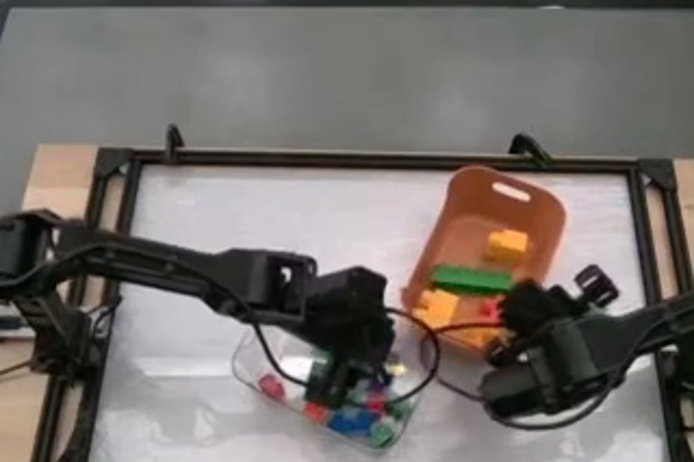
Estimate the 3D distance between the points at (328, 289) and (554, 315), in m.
0.271
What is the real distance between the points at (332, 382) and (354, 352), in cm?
5.6
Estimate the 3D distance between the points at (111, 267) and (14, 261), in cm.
10.0
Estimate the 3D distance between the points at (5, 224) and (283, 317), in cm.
29.3
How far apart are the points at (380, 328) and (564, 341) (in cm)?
21.5
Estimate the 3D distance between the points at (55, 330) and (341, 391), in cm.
36.4
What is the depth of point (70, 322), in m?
0.904
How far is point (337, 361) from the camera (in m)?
0.860
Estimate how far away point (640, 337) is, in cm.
67.9
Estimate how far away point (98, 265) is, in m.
0.673
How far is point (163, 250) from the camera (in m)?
0.704
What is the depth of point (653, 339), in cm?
67.3
